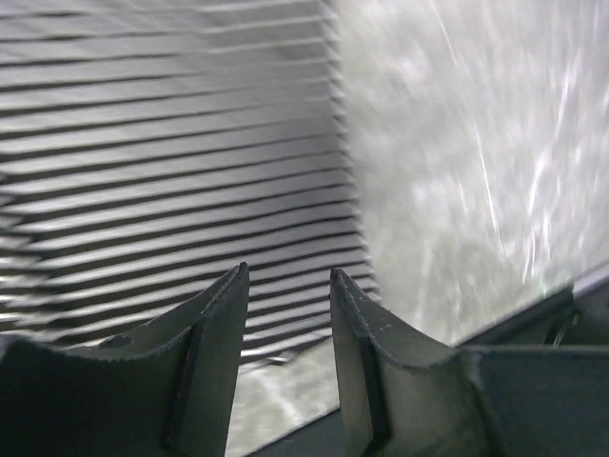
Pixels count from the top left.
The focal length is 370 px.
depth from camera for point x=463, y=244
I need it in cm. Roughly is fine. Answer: Approximately 27 cm.
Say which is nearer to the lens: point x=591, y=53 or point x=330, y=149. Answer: Pretty sure it's point x=330, y=149.
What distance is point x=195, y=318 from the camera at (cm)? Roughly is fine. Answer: Roughly 9 cm from the viewpoint.
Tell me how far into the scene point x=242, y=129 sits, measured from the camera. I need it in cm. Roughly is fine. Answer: The depth is 20 cm.
